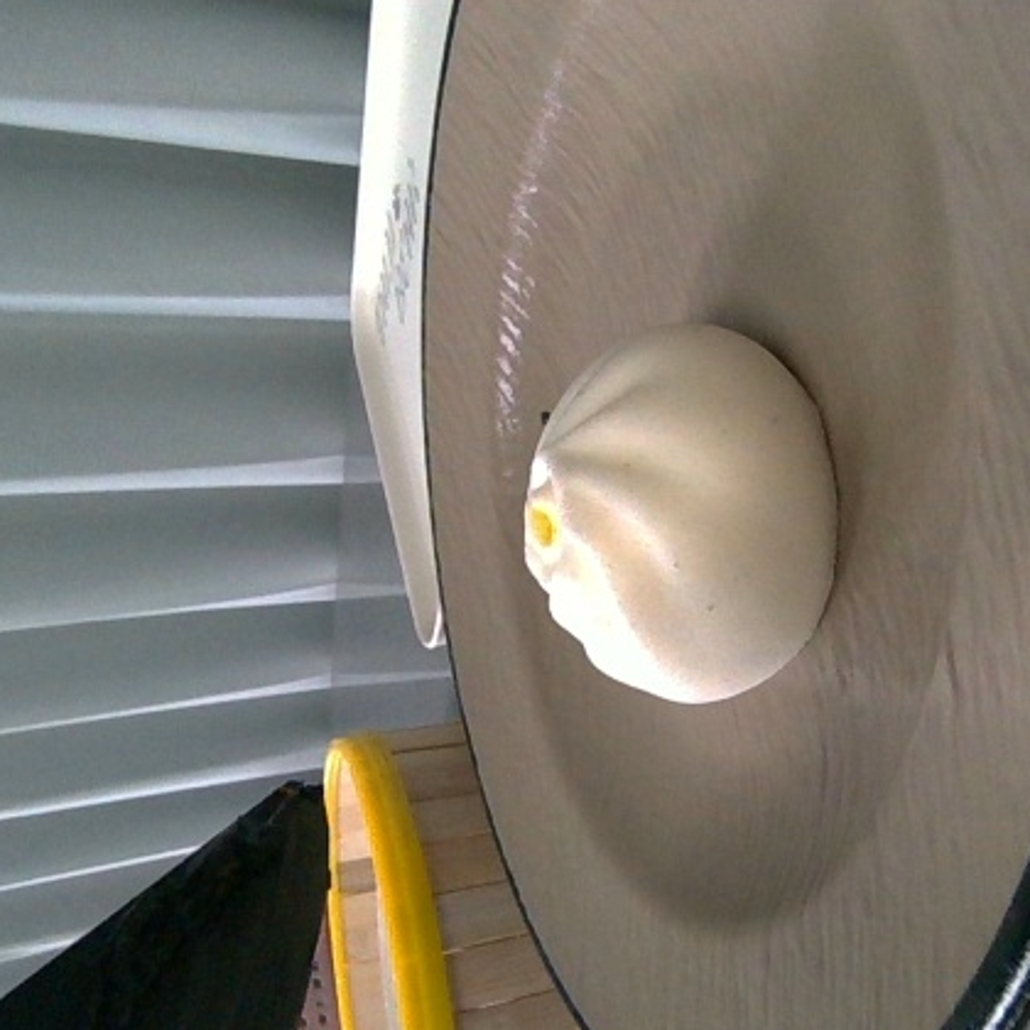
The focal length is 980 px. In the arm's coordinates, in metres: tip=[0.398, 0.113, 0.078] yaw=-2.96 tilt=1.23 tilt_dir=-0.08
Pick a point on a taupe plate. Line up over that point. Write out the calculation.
Taupe plate: at (798, 906)
Spot straight below the gripper: (889, 779)
Error right in the image ≈ -0.018 m
Error up in the image ≈ -0.028 m
Image right, in the arm's axes = (cos(yaw), sin(yaw)) = (cos(-2.96), sin(-2.96)) = (-0.984, -0.181)
Image up, in the arm's axes = (-sin(yaw), cos(yaw)) = (0.181, -0.984)
Move = error right × image right + error up × image up = -0.018 × (-0.984, -0.181) + (-0.028) × (0.181, -0.984) = (0.013, 0.031) m
Goal = tip + move = (0.398, 0.113) + (0.013, 0.031) = (0.411, 0.144) m
Distance to move = √(0.013² + 0.031²) = 0.034 m
Lined up before moving (within 0.02 m)? 0.034 ≥ 0.02, so no
